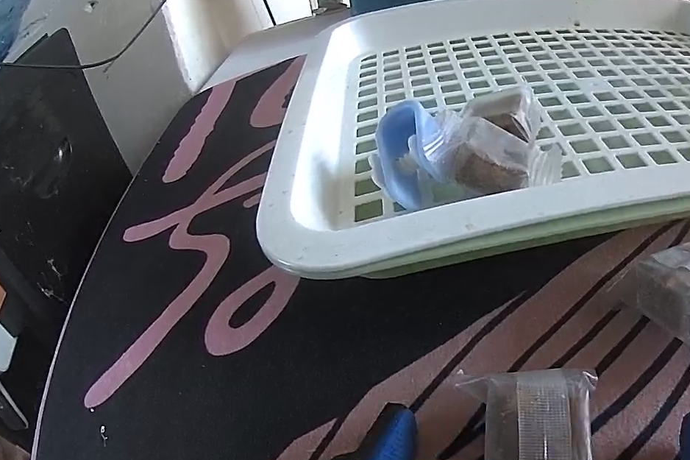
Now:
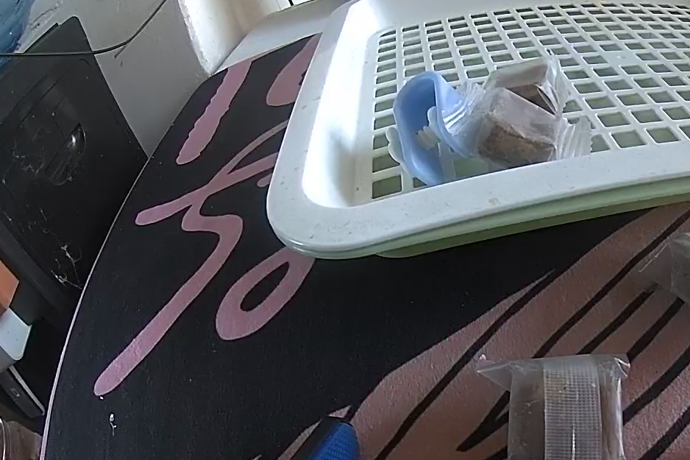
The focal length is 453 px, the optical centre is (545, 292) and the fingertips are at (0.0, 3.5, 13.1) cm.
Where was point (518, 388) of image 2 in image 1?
[493, 399]
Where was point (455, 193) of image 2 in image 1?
[434, 219]
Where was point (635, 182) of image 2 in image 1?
[603, 207]
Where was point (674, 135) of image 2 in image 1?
[642, 161]
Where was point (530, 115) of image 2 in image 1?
[504, 143]
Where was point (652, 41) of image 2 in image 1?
[624, 68]
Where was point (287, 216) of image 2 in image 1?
[276, 237]
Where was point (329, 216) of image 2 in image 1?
[317, 239]
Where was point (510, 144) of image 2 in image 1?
[485, 171]
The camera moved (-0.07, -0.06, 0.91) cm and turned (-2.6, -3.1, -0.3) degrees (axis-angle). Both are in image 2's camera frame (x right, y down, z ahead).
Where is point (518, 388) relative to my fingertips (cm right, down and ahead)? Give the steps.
In image 1: (493, 399)
Lens distortion: too large to triangulate
Depth ≈ 11.0 cm
Right of the camera = (x − centre x) × depth / focal length = (518 − 545) × 11.0 / 453 = -0.7 cm
Down from the camera = (y − centre y) × depth / focal length = (388 − 292) × 11.0 / 453 = 2.3 cm
From the fingertips = (right, down, depth) − fingertips = (-0.7, 2.3, 11.0) − (0.0, 3.5, 13.1) = (-0.7, -1.2, -2.1) cm
Would the fingertips close on that exact spot? maybe
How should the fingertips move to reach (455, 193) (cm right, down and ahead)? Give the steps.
In image 1: (434, 219)
Lens distortion: small
Corrected for the turn = (434, 219) rotated by (2.6, 3.1, 0.3) degrees = (459, 198)
Shift in y = 198 − 193 = 5 px, too small to triangulate
Depth ≈ 11.4 cm
Right of the camera = (x − centre x) × depth / focal length = (455 − 545) × 11.4 / 453 = -2.3 cm
Down from the camera = (y − centre y) × depth / focal length = (193 − 292) × 11.4 / 453 = -2.5 cm
From the fingertips = (right, down, depth) − fingertips = (-2.3, -2.5, 11.4) − (0.0, 3.5, 13.1) = (-2.3, -6.0, -1.7) cm
Would the fingertips close on that exact spot? no
